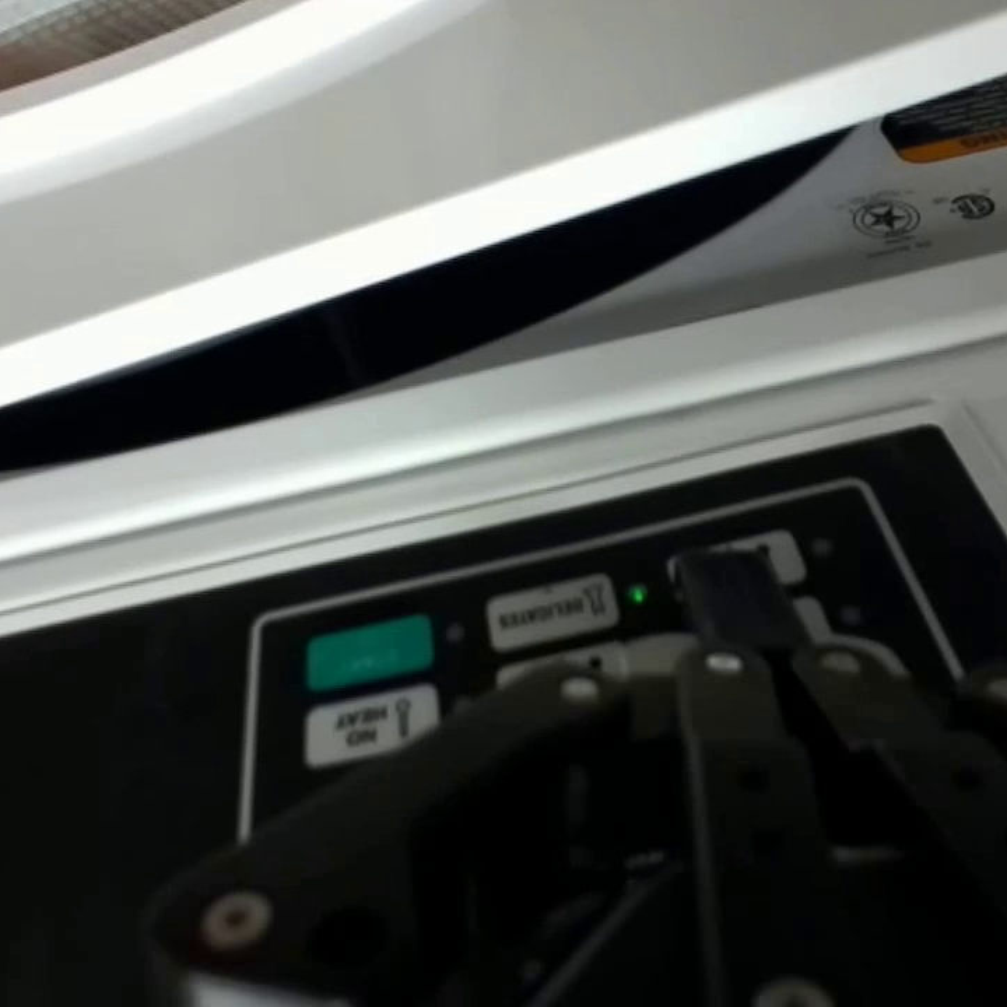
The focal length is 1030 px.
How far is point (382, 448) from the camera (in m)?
0.223
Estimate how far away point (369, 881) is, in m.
0.090
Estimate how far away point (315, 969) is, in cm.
8.5
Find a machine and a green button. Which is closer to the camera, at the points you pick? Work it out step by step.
Machine: at (932, 218), depth ≈ 27.9 cm
Green button: at (378, 652), depth ≈ 19.0 cm
Comparison: 19.0 < 27.9
Closer: green button
